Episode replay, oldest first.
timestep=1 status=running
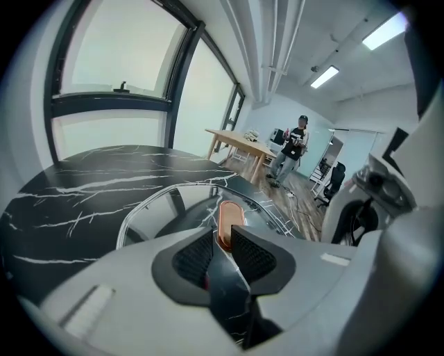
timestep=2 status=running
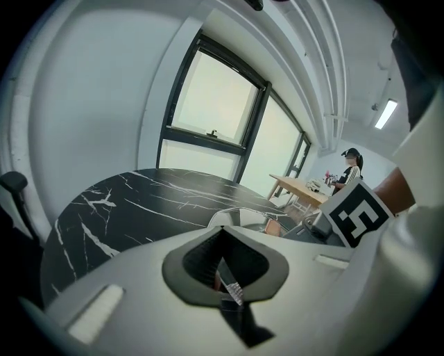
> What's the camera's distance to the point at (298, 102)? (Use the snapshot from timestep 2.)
approximately 105.1 centimeters
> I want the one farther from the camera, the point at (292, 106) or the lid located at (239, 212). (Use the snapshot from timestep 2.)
the point at (292, 106)
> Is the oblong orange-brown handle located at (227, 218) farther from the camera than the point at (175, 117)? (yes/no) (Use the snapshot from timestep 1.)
no
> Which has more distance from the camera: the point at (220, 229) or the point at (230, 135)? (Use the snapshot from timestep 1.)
the point at (230, 135)
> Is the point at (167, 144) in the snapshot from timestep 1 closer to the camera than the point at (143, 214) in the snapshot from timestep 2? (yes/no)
no
